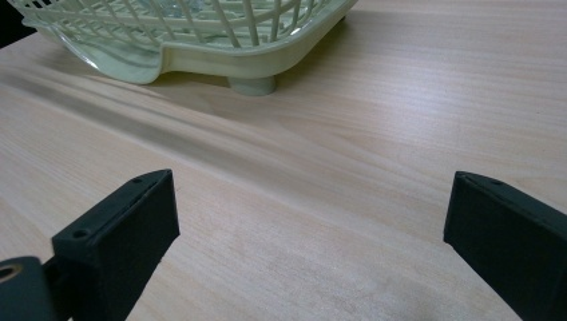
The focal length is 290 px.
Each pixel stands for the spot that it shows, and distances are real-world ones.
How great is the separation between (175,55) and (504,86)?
24.0 cm

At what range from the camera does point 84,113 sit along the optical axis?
0.27 m

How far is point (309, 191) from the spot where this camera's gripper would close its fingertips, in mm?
54

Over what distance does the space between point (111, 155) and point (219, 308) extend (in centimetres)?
15.3

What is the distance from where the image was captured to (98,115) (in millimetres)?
264

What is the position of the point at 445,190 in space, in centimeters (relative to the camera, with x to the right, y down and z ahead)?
(8.4, 1.5, 14.9)

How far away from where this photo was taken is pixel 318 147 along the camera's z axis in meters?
0.19

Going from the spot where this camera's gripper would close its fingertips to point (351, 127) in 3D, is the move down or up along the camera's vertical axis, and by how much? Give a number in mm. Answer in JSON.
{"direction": "up", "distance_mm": 31}

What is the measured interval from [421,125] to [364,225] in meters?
0.08

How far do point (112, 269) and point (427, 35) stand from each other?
11.39 inches

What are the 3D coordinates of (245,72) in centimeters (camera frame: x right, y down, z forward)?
(-2.7, -6.4, 21.0)

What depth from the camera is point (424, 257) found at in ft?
0.42

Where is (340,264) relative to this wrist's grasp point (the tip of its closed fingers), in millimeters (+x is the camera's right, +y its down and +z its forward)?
(18, 39, 22)

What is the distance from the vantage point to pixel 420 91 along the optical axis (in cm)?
20.5

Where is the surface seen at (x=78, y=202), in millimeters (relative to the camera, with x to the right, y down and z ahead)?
(-137, 28, 194)

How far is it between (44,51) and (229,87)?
13.48 inches

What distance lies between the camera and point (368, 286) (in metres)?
0.12

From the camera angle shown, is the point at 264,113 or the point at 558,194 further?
the point at 264,113

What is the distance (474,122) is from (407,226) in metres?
0.09

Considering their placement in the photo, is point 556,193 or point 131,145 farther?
point 131,145

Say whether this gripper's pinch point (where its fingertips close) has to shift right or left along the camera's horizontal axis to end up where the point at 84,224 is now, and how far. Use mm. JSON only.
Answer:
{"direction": "left", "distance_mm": 52}

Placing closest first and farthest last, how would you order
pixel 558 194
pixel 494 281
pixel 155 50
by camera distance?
pixel 494 281 < pixel 558 194 < pixel 155 50

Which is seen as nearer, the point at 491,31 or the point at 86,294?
the point at 86,294

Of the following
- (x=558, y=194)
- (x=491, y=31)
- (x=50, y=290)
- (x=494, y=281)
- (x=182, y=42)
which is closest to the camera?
(x=50, y=290)

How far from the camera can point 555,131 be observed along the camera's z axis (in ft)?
0.53

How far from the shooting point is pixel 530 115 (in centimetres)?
17.2

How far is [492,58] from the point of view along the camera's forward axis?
0.712 ft
